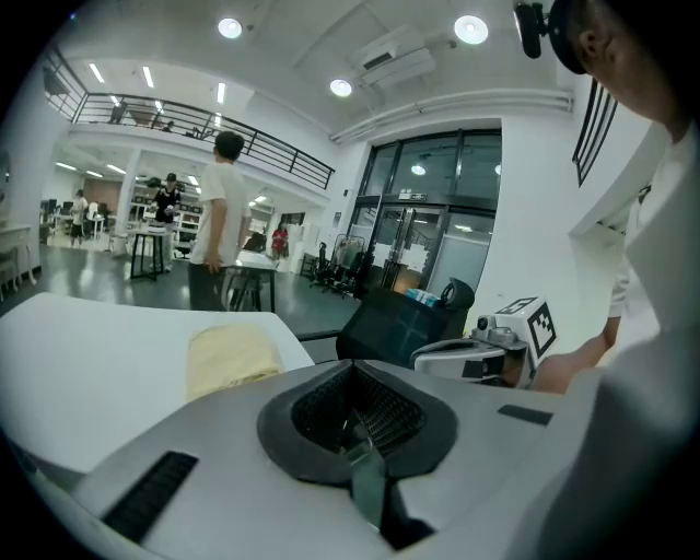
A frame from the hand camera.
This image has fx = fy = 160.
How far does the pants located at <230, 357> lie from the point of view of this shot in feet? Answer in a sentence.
The distance from the camera to the pants located at <230, 357> is 1.2ft.
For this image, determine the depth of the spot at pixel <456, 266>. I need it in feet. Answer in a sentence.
In this image, the depth of the spot at pixel <456, 266> is roughly 9.0ft.
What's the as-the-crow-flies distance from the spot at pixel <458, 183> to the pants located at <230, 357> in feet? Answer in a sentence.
Going straight from the spot at pixel <458, 183> to the pants located at <230, 357> covers 13.4ft.
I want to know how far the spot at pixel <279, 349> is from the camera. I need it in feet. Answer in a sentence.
The distance from the camera to the spot at pixel <279, 349> is 1.7ft.
